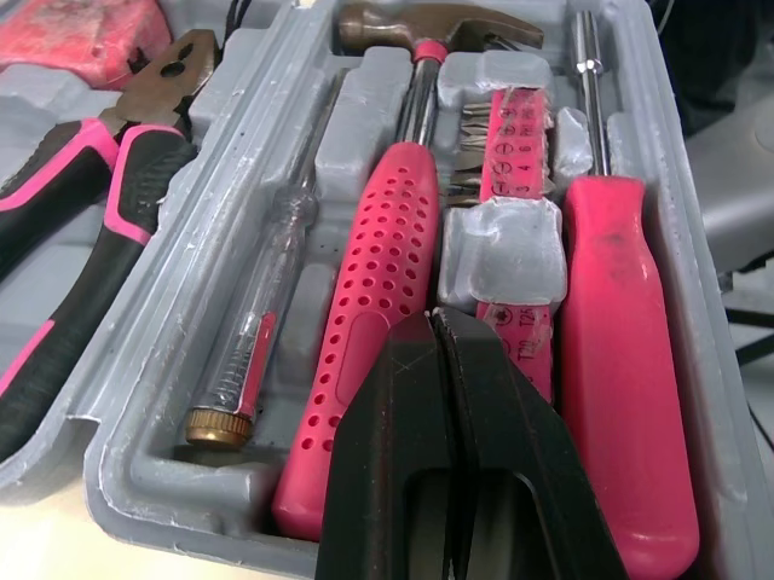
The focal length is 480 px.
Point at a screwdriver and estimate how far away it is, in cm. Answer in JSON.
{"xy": [619, 383], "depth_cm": 9.4}
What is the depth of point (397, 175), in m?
0.128
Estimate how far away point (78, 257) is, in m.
0.129
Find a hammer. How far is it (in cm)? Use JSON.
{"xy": [382, 283], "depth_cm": 11.0}
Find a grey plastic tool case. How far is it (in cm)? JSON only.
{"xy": [157, 492], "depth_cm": 8.7}
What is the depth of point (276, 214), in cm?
13.2
